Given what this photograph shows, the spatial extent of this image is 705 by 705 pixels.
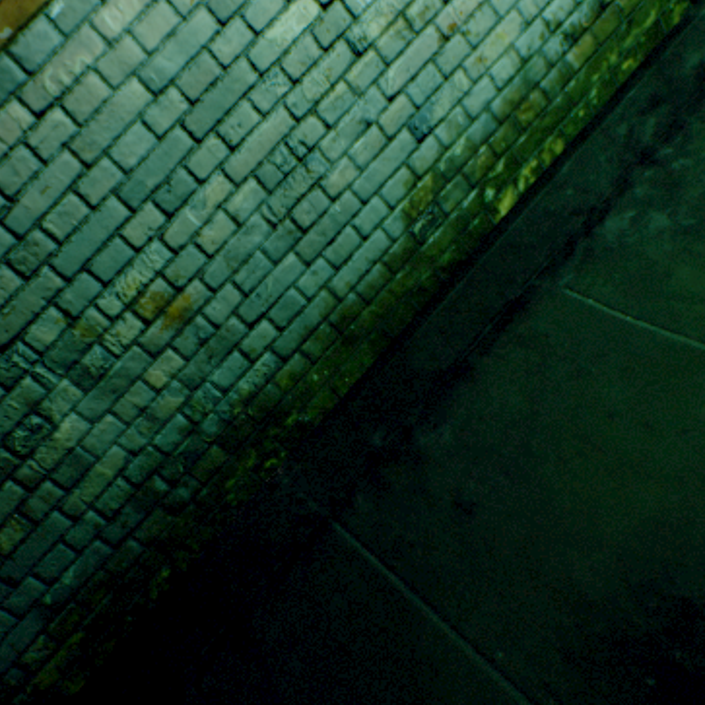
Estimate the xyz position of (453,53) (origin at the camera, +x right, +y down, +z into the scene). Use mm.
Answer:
(357, -1079, 2475)

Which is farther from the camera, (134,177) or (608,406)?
(608,406)

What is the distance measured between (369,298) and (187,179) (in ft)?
2.62

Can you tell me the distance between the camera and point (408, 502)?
7.40ft

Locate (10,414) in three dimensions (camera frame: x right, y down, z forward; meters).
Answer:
(-1.14, 0.21, 1.96)

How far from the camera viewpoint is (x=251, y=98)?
218cm

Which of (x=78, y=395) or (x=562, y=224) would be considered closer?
(x=78, y=395)

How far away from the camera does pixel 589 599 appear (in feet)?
5.87

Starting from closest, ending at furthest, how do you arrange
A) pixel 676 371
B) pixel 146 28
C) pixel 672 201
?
pixel 146 28 → pixel 676 371 → pixel 672 201

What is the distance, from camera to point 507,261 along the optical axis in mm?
2582

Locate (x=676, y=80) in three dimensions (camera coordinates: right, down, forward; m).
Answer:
(1.30, -1.08, 2.80)

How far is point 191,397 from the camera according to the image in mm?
2215

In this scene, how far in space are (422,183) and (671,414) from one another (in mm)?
1206

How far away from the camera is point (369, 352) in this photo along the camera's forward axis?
2.50 meters

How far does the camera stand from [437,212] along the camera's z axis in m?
2.54

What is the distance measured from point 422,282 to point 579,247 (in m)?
0.63

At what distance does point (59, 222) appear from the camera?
77.3 inches

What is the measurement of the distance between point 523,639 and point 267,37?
208 cm

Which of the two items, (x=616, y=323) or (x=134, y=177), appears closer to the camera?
(x=134, y=177)

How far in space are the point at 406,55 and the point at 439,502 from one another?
5.28ft

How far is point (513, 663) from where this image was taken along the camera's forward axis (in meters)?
1.77

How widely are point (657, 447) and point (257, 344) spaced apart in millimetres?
1376

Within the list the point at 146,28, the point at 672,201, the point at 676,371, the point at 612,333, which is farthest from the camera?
the point at 672,201
